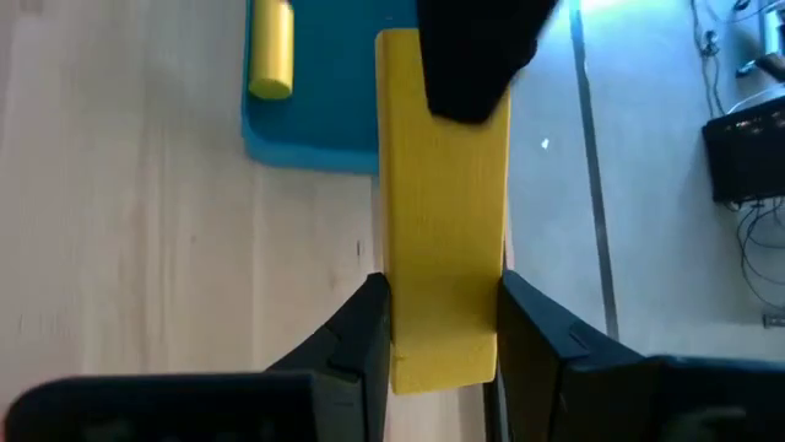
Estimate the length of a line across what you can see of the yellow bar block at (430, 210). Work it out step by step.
Physical span ≈ 2.8 cm
Edge pixels: (385, 212), (504, 207)
Span in the image = sqrt((504 - 385)^2 + (212 - 207)^2) = 119 px
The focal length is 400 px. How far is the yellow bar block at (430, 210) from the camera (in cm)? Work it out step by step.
Depth = focal length * physical span / span in the image = 400 * 2.8 / 119 = 9.4 cm
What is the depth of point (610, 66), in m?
1.971
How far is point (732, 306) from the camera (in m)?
2.116
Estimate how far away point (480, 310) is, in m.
0.099
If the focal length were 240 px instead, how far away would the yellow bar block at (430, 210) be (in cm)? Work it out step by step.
Depth = focal length * physical span / span in the image = 240 * 2.8 / 119 = 5.6 cm
